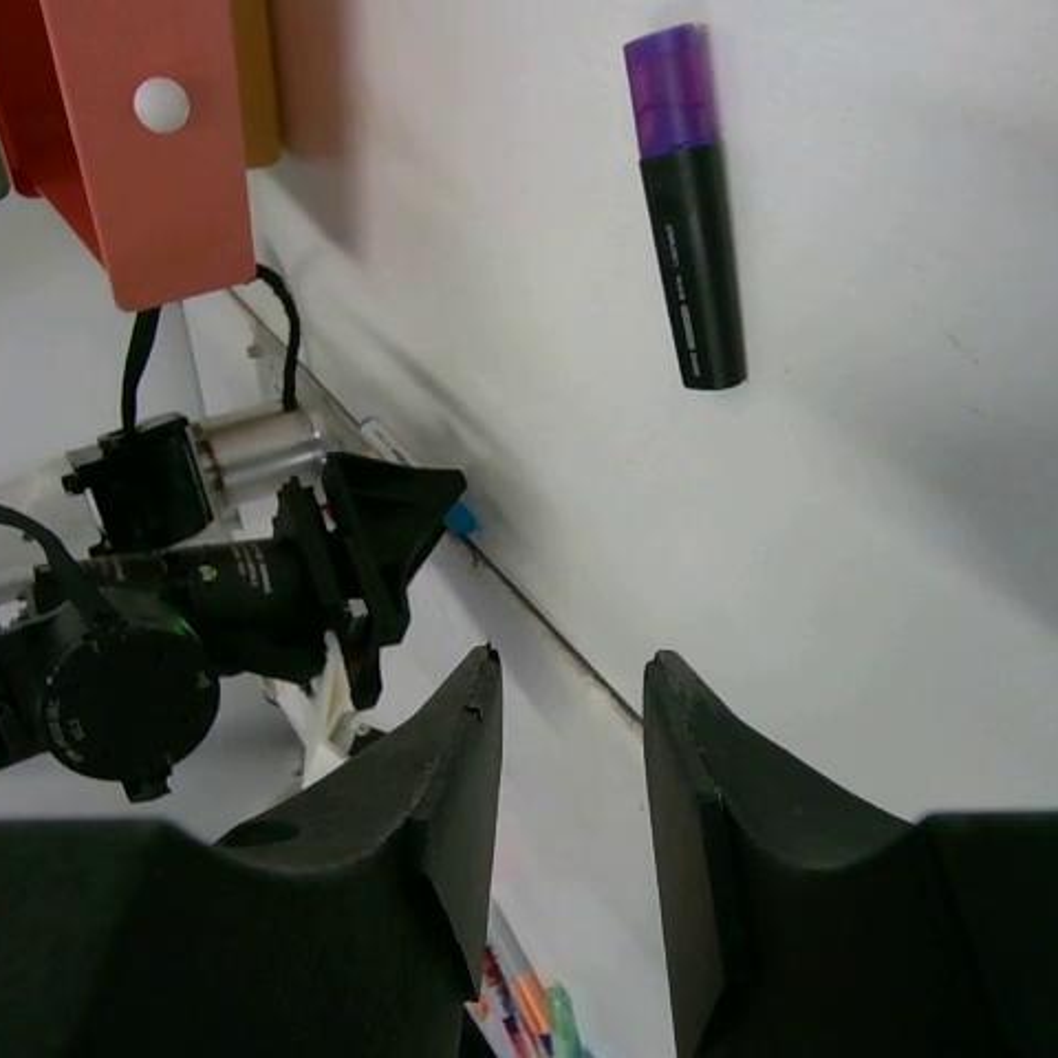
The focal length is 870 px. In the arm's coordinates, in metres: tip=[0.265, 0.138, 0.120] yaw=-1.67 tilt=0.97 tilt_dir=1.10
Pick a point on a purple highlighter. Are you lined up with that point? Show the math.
Purple highlighter: pixel (668, 65)
Where the gripper would land if it went straight down: (1002, 459)
Offset right in the image ≈ -0.117 m
Offset up in the image ≈ 0.084 m
Image right, in the arm's axes = (cos(yaw), sin(yaw)) = (cos(-1.67), sin(-1.67)) = (-0.099, -0.995)
Image up, in the arm's axes = (-sin(yaw), cos(yaw)) = (0.995, -0.099)
Move = offset right × image right + offset up × image up = -0.117 × (-0.099, -0.995) + 0.084 × (0.995, -0.099) = (0.095, 0.108) m
Goal = tip + move = (0.265, 0.138) + (0.095, 0.108) = (0.360, 0.246) m
Distance to move = √(0.095² + 0.108²) = 0.144 m
Lined up (within 0.02 m)? 0.144 ≥ 0.02, so no
